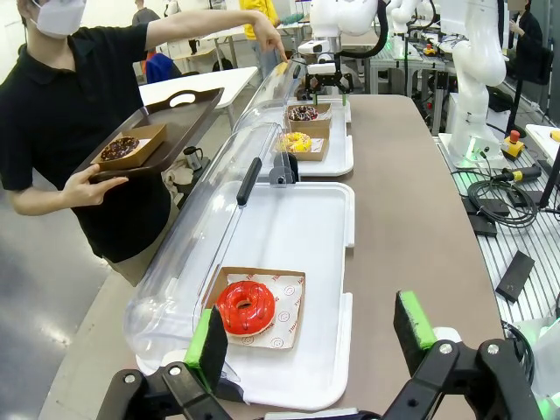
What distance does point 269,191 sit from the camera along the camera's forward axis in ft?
2.25

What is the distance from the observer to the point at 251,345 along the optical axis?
42.7cm

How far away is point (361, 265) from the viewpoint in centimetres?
52.5

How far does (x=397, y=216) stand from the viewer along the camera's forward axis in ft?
1.97

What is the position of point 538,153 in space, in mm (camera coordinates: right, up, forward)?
(2446, 576, 2242)

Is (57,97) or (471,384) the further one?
(57,97)

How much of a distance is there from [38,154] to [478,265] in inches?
34.86

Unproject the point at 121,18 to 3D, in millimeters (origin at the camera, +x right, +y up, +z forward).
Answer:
(-2143, 2652, 3344)

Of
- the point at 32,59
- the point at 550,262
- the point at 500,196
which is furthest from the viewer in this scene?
the point at 500,196

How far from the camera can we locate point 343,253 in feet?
1.72

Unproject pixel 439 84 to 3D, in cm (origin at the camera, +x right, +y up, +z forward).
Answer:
(133.2, 108.2, 225.6)

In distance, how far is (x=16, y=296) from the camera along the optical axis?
5.450ft

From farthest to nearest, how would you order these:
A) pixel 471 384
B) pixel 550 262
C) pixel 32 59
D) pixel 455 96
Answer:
pixel 455 96 → pixel 550 262 → pixel 32 59 → pixel 471 384

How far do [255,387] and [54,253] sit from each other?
2293 mm

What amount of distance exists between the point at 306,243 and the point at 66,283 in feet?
6.20

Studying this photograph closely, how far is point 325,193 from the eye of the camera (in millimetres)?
654

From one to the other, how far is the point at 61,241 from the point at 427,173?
245.9 centimetres

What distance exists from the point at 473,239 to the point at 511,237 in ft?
0.96

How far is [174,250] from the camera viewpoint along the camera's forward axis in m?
0.37

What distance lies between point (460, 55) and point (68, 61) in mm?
1081

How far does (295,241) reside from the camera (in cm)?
57.5

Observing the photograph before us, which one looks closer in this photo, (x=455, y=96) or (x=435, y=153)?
(x=435, y=153)

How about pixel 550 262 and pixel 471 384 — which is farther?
pixel 550 262
